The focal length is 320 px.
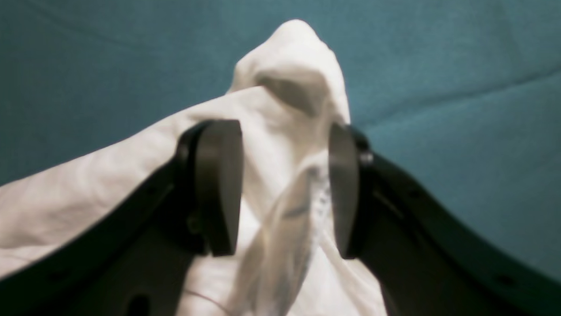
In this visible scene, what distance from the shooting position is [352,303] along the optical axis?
6.16 inches

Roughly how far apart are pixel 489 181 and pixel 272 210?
0.443ft

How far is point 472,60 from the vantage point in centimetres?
19.9

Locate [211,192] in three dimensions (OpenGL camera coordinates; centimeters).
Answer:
(-1.9, -1.0, -8.6)

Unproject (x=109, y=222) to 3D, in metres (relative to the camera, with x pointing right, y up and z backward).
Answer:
(-0.037, -0.014, -0.069)

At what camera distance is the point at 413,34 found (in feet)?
0.657

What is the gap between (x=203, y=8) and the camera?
0.200m

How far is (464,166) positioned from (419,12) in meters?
0.103

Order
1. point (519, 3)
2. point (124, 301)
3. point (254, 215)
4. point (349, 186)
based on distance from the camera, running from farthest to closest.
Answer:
point (519, 3)
point (254, 215)
point (349, 186)
point (124, 301)

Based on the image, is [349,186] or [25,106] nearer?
[349,186]

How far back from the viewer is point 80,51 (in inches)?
7.58

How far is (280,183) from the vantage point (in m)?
0.142

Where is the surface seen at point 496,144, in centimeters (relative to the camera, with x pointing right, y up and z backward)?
(13.1, 0.8, -18.9)

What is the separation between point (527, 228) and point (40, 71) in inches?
11.91

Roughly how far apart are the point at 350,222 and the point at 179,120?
0.094m

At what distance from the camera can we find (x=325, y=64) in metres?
0.128

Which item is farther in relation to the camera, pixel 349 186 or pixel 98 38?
pixel 98 38

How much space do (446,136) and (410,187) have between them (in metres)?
0.132

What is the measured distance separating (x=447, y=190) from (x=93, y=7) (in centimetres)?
24.3

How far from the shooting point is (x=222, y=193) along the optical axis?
89 millimetres

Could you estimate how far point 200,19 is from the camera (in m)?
0.198

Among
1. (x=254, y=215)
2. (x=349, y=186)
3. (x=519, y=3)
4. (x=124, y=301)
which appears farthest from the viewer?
(x=519, y=3)
